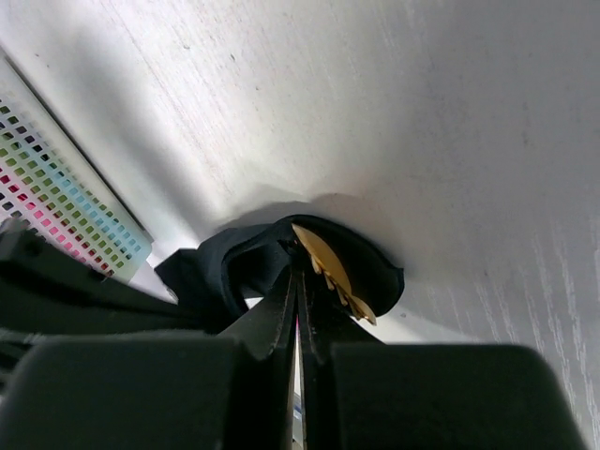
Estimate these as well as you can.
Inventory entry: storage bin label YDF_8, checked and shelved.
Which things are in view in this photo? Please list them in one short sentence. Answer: A black fabric-like item, a tan object with a scalloped edge, a multicoloured perforated item and dark gripper parts are visible on a pale surface.
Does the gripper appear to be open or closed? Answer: It appears closed.
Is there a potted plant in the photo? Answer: No, there is not.
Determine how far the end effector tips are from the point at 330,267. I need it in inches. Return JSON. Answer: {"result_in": 1.3}
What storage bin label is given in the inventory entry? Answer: YDF_8
